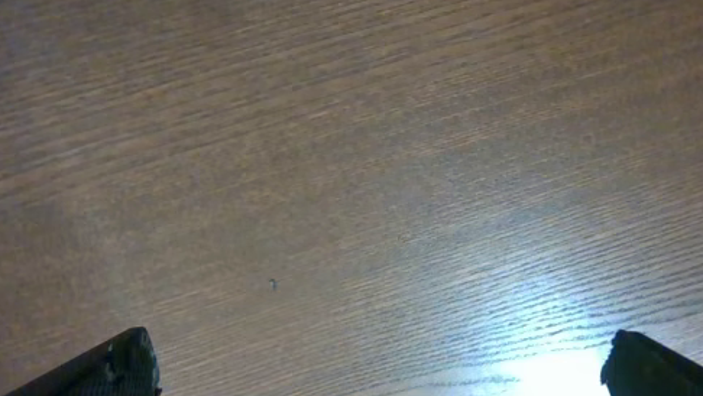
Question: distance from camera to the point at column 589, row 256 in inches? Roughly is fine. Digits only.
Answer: 10

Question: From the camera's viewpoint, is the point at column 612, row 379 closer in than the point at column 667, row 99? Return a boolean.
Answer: true

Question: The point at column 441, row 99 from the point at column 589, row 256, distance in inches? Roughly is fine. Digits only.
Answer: 5

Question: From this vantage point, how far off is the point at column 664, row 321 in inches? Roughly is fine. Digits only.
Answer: 10

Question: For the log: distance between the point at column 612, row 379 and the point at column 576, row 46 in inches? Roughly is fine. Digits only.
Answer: 7

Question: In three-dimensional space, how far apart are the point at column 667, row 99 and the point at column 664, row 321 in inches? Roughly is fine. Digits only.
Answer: 5

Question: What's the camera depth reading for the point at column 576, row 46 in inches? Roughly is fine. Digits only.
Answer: 9

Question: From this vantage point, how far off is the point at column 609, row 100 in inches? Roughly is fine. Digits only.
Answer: 9

